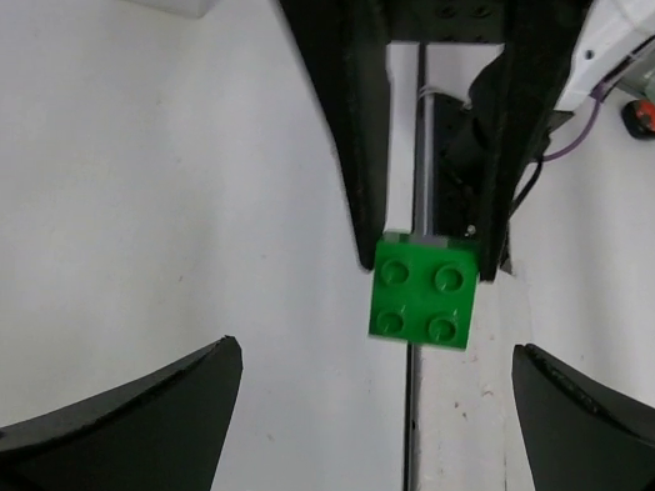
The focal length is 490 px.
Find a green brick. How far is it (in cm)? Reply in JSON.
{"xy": [425, 276], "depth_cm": 14.3}
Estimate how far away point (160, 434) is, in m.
0.099
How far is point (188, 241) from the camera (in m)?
0.380
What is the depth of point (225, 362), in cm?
13.8
